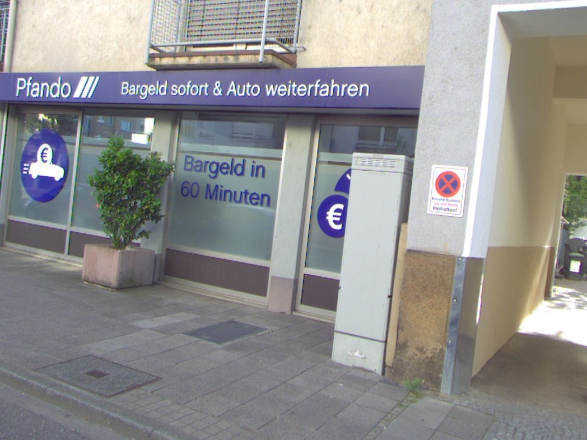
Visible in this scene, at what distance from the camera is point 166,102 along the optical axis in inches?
291

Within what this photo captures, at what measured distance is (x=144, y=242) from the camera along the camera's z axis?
8076mm

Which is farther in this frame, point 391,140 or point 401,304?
point 391,140

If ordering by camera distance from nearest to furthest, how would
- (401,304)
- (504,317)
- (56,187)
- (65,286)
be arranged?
(401,304)
(504,317)
(65,286)
(56,187)

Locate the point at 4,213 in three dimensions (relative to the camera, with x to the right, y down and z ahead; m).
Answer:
(-5.05, -0.11, 9.77)

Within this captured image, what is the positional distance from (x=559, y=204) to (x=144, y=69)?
10467mm

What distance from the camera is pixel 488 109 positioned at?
4493 mm

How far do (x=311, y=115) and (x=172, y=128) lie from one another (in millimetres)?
2302

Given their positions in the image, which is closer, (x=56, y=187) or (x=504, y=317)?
(x=504, y=317)

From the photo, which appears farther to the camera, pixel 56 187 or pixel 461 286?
pixel 56 187

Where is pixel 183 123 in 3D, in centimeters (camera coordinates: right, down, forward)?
(-159, -136, 809)

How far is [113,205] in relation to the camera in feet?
23.9

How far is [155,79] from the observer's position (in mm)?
7469

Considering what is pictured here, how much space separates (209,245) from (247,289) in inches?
34.9

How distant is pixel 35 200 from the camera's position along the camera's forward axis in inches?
371

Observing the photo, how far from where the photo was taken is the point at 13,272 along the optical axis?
7821 millimetres

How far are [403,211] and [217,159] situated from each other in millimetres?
3761

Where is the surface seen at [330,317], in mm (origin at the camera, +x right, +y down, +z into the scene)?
(457, 1135, 6701)

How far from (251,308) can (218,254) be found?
35.0 inches

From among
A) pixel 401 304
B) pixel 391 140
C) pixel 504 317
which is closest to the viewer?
pixel 401 304

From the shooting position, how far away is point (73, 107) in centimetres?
886

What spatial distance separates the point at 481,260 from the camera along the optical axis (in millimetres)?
4605

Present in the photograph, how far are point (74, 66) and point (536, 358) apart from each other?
25.9 feet
